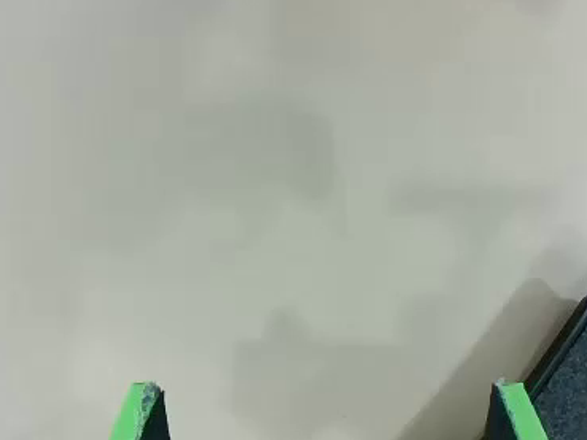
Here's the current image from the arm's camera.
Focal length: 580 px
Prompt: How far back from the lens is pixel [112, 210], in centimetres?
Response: 24.7 centimetres.

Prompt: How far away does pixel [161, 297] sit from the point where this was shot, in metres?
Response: 0.243 metres.

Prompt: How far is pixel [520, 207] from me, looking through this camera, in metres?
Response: 0.270 metres.

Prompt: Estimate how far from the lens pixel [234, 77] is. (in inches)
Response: 10.4 inches.

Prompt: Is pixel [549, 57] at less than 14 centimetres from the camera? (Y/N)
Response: N.

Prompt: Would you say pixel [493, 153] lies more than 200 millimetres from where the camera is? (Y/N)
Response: Y.

